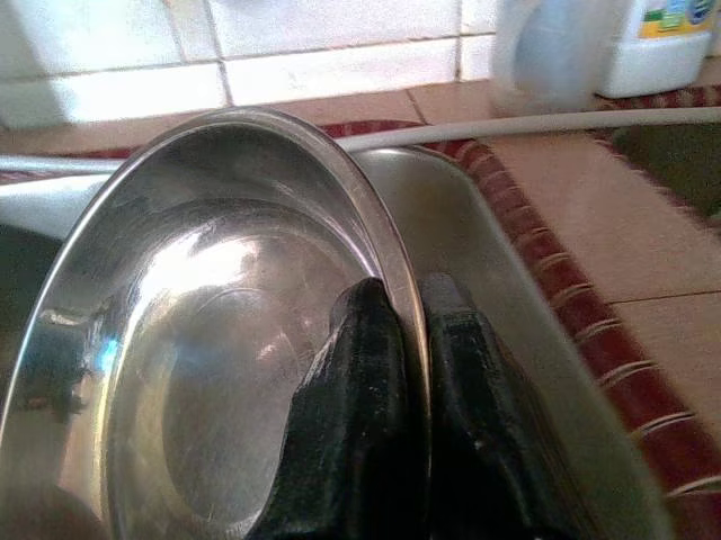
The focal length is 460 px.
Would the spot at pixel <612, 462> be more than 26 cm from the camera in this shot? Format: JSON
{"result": false}
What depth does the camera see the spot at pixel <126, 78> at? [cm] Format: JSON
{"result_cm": 34.3}
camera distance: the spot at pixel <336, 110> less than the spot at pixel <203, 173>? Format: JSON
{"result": false}
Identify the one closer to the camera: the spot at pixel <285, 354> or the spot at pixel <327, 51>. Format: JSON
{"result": "spot at pixel <285, 354>"}
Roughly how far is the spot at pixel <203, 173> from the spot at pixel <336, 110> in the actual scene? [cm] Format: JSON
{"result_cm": 22.2}
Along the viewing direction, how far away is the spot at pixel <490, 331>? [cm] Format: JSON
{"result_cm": 7.1}
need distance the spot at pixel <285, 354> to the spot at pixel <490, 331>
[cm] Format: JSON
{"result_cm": 7.8}
